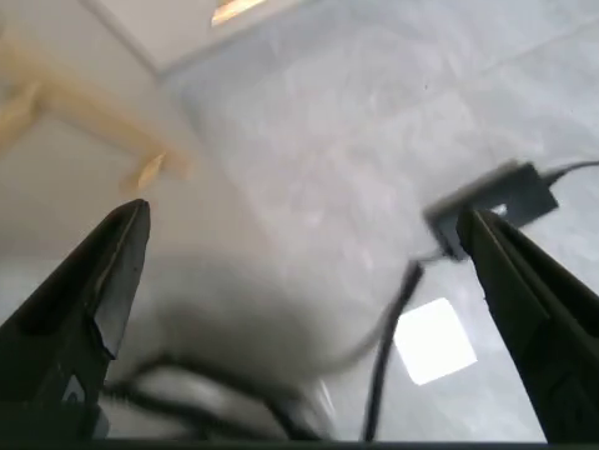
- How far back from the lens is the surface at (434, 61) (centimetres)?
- The depth is 80.6 centimetres.
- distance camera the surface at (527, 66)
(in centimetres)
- The depth is 79.8 centimetres.
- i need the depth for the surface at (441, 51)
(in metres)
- The depth is 0.806 metres.
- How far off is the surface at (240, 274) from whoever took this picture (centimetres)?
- About 81.5 centimetres from the camera.
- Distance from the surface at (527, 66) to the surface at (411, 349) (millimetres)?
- Approximately 585 millimetres.
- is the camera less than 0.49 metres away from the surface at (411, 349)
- no
